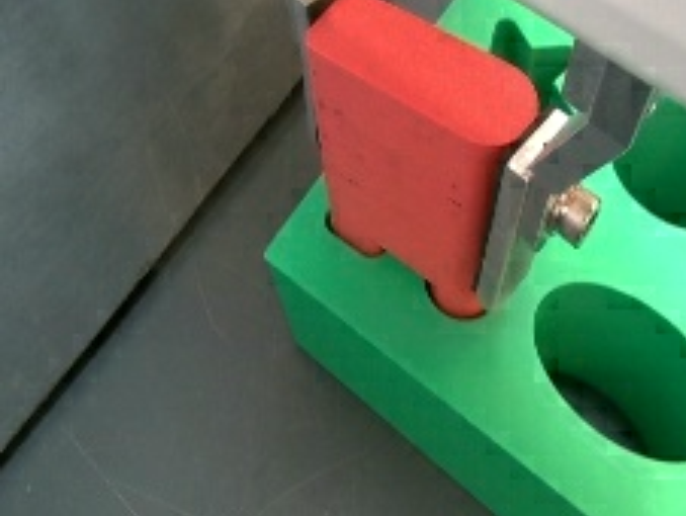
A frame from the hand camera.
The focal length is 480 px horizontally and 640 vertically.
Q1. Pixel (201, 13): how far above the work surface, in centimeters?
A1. Its height is 4.8 cm.

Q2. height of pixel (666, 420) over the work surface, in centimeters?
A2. Its height is 2.0 cm.

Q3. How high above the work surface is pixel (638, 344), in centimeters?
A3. It's 3.3 cm up.

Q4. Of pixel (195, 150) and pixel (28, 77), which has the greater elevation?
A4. Pixel (28, 77) is higher.

